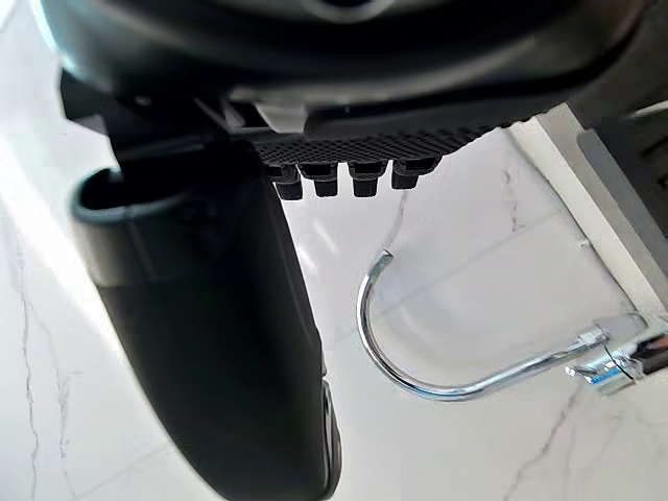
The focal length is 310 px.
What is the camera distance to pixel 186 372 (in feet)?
0.175

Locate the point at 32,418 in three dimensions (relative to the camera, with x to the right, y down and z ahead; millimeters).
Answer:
(-625, 336, 628)

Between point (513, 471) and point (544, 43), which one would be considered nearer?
point (544, 43)

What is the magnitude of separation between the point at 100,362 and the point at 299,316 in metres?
0.671

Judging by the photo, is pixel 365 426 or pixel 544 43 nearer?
pixel 544 43

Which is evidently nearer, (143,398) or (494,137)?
(494,137)

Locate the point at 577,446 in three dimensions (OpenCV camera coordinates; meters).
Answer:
(0.320, 0.259, 0.418)

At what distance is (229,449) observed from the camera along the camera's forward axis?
0.062m

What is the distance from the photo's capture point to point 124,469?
1.900ft

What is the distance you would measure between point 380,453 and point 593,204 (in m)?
0.449

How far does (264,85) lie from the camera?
0.158 feet

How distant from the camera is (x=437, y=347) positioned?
17.84 inches

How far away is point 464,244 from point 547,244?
97mm

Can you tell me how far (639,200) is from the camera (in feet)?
0.827

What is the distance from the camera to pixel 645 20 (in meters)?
0.196

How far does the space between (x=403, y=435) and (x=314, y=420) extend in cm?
48.2

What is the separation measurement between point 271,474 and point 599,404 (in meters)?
0.507

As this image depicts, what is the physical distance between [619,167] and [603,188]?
4.5cm

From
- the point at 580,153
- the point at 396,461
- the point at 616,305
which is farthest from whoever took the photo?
the point at 396,461

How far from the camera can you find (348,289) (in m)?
0.475

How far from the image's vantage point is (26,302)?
594 millimetres

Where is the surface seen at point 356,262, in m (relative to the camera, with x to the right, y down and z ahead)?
(0.025, 0.013, 0.466)

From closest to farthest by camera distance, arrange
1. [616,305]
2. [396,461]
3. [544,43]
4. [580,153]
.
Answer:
1. [544,43]
2. [580,153]
3. [616,305]
4. [396,461]
